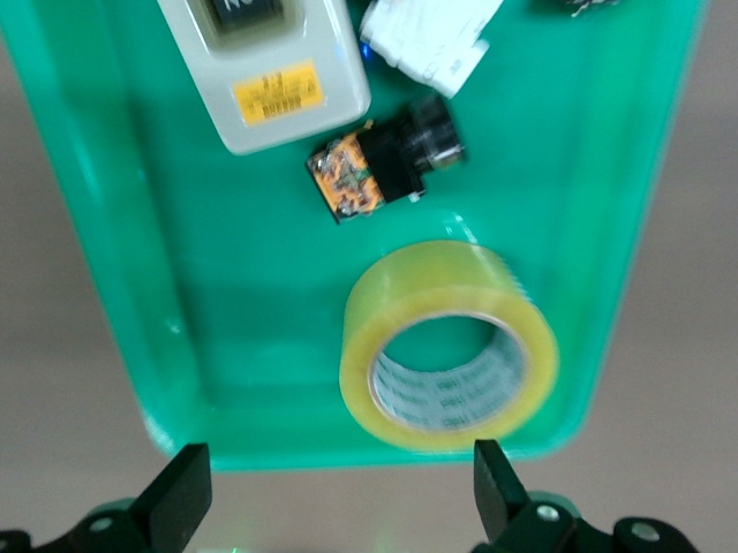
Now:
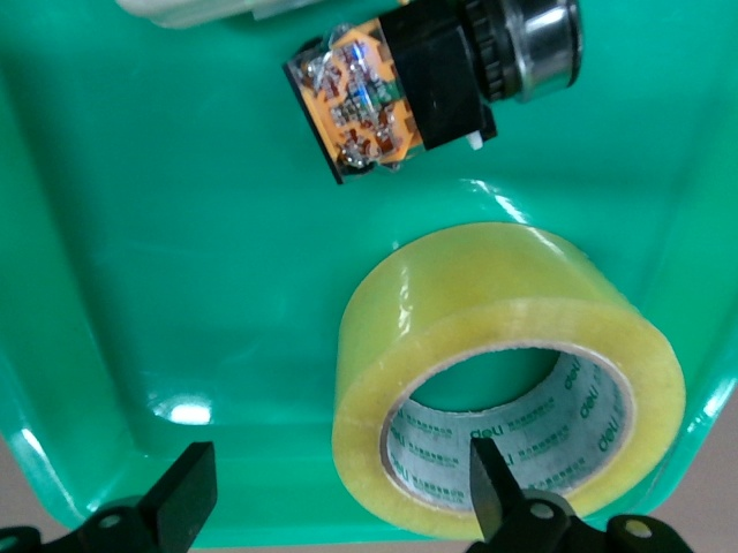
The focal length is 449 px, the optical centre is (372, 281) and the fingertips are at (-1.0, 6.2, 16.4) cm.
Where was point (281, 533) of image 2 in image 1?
[311, 458]
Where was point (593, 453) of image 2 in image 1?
[510, 388]
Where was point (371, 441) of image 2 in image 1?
[363, 378]
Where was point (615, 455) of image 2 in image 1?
[521, 387]
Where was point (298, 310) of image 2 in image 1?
[317, 301]
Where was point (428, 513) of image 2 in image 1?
[405, 431]
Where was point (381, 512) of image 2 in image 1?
[373, 429]
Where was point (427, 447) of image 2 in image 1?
[405, 392]
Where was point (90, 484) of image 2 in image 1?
[180, 426]
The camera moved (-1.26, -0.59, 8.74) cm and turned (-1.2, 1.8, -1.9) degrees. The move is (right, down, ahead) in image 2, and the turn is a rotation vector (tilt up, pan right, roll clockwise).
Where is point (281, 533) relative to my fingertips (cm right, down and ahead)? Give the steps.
In image 1: (311, 458)
Lens distortion: small
Corrected for the turn = (311, 458) rotated by (1.2, -1.8, 1.9) degrees = (291, 446)
Shift in y = 446 - 533 = -87 px
Pixels from centre = 446 - 281 = 165 px
Depth = (focal length * move down - pixels from centre * move ahead) / shift = (449 * (-0.59) - 165 * 8.74) / (-87) = (-264.91 - 1442.1) / (-87) = -1707.01 / (-87) = 19.6 cm
Right of the camera ~ -4.0 cm
Down from the camera ~ 11.2 cm
Offset = (right, down, depth) - fingertips = (-4.0, 11.2, 19.6) - (-1.0, 6.2, 16.4) = (-3.0, 5.0, 3.2) cm
Between the fingers? no
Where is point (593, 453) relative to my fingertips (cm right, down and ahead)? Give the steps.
In image 1: (510, 388)
Lens distortion: small
Corrected for the turn = (510, 388) rotated by (1.2, -1.8, 1.9) degrees = (491, 381)
Shift in x = 491 - 593 = -102 px
Pixels from centre = 491 - 372 = 119 px
Depth = (focal length * move right - pixels from centre * move ahead) / shift = (449 * (-1.26) - 119 * 8.74) / (-102) = (-565.74 - 1040.06) / (-102) = -1605.8 / (-102) = 15.7 cm
Right of the camera = (x - centre x) * depth / focal length = (593 - 372) * 15.7 / 449 = 7.7 cm
Down from the camera = (y - centre y) * depth / focal length = (453 - 281) * 15.7 / 449 = 6.0 cm
Offset = (right, down, depth) - fingertips = (7.7, 6.0, 15.7) - (-1.0, 6.2, 16.4) = (8.7, -0.2, -0.7) cm
Between the fingers? no
